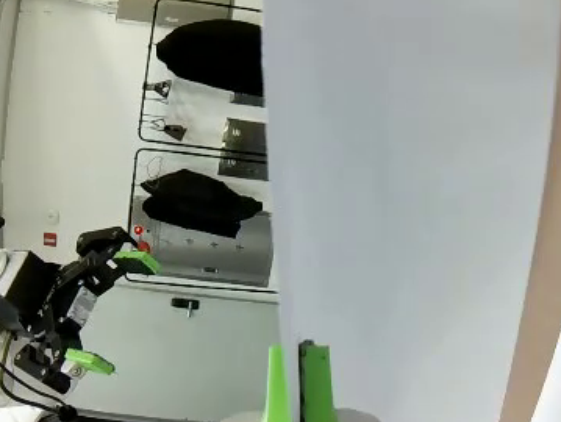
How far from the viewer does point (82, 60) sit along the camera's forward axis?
3.851 metres

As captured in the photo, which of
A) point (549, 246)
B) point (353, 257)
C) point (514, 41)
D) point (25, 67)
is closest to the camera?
point (353, 257)

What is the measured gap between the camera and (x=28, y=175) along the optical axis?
4056 mm

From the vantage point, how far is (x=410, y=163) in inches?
6.04

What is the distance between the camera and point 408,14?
140 mm

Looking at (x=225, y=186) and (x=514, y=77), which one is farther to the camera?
(x=225, y=186)

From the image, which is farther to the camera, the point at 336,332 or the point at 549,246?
the point at 549,246

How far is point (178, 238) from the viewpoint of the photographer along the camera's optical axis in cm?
444.8

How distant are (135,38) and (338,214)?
405.2cm

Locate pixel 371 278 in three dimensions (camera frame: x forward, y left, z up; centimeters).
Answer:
(15.4, -2.5, -1.9)

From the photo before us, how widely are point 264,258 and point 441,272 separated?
14.395 feet

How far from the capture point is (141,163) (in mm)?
4138

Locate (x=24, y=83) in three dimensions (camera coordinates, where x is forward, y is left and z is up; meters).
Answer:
(3.848, 1.920, 0.947)

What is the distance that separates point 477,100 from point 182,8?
396.0 cm

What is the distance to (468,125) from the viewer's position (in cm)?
16.6

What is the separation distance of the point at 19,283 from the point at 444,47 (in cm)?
41.8

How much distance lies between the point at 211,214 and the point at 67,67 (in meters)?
1.532

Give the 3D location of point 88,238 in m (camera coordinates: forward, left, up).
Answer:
(0.495, 0.176, -0.025)

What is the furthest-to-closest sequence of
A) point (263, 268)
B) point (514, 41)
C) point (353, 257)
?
1. point (263, 268)
2. point (514, 41)
3. point (353, 257)

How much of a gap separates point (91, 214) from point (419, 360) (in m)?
4.301

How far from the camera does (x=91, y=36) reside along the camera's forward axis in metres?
3.809

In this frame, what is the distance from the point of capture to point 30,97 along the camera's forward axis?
3.885 m

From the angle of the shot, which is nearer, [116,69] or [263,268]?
[116,69]
